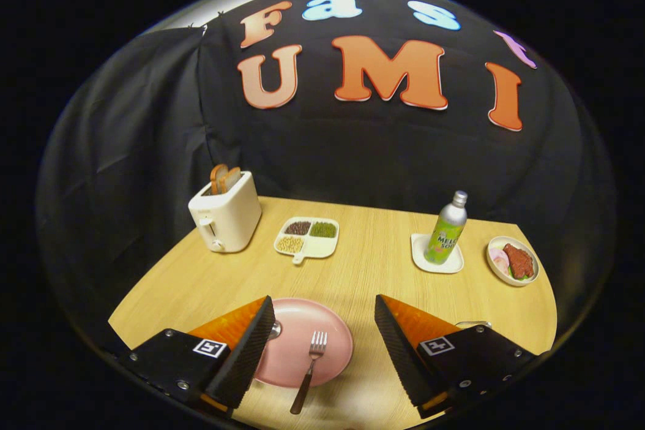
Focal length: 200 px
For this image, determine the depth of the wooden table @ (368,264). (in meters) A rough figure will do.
0.45

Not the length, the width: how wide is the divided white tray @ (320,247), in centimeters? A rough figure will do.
17

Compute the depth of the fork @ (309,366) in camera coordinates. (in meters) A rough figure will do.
0.23

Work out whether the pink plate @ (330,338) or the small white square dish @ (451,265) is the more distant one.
small white square dish

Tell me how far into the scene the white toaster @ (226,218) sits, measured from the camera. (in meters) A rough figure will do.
0.42

